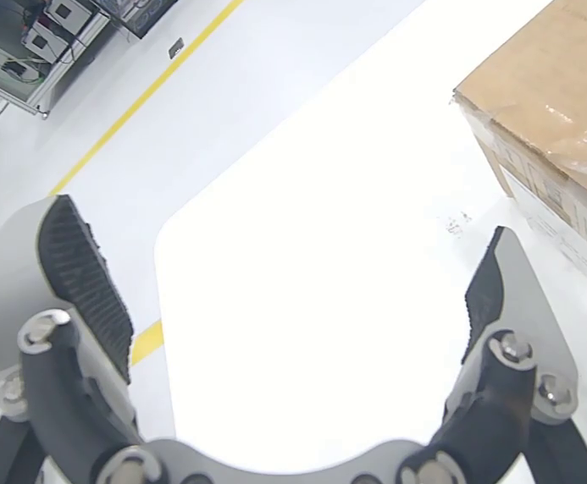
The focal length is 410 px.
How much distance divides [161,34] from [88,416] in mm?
2874

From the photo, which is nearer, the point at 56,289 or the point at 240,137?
the point at 56,289

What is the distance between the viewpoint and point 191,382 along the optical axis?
0.515 meters

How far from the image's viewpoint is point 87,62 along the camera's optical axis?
309.2cm

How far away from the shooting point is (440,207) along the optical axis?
0.397m

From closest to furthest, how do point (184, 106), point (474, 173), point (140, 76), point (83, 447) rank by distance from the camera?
point (83, 447) < point (474, 173) < point (184, 106) < point (140, 76)

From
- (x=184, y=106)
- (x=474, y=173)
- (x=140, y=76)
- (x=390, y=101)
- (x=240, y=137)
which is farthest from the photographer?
(x=140, y=76)

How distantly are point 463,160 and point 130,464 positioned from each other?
0.405m

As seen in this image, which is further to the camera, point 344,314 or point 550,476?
point 344,314

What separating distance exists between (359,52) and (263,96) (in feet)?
1.454

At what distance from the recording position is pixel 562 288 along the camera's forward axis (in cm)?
31.9

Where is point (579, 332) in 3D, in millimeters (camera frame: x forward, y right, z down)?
(304, 214, 68)

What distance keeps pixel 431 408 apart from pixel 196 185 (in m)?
1.493

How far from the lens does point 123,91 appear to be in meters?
2.486

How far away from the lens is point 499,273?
0.103m

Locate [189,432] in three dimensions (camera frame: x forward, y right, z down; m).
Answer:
(0.490, -0.124, 0.226)

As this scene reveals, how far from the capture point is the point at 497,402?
79 millimetres

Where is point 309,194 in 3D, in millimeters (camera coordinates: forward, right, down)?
(502, 20, -59)

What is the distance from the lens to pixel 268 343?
18.35 inches

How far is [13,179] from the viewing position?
3134 millimetres

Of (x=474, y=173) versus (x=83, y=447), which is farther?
(x=474, y=173)

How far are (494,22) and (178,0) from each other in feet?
8.791

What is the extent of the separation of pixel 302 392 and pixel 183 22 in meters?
2.513
